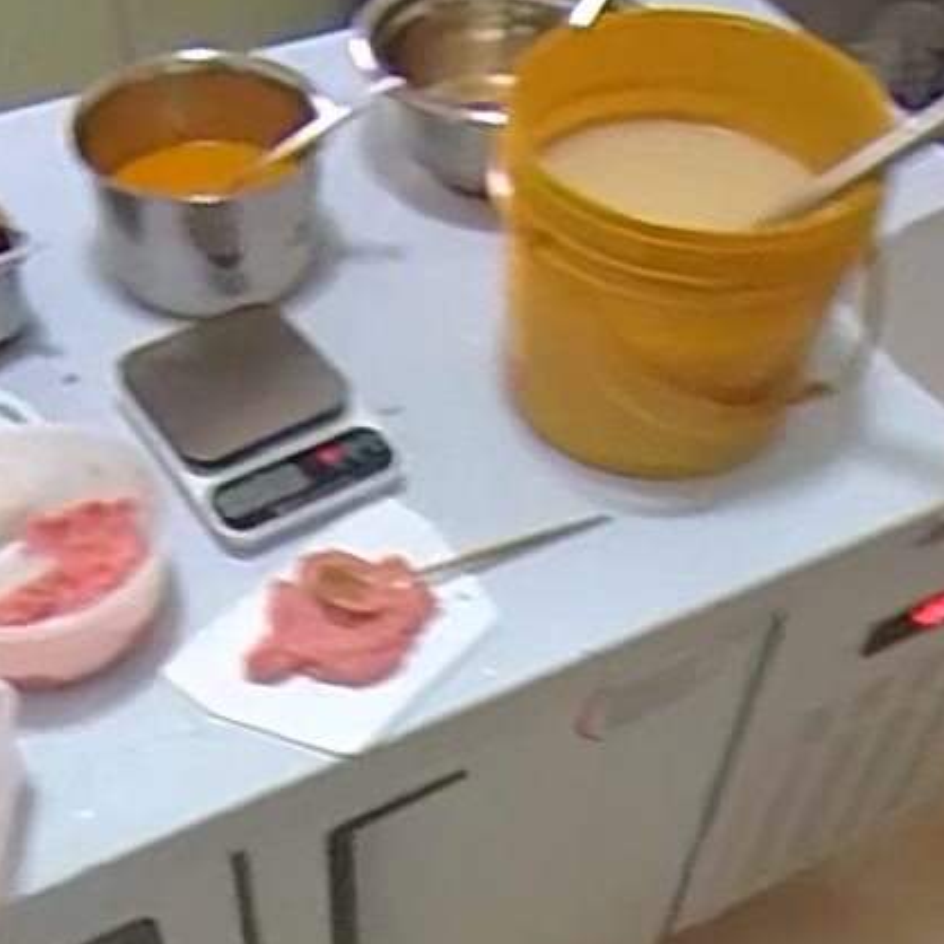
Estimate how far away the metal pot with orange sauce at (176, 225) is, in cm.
101.3
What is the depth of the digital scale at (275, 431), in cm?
93.3
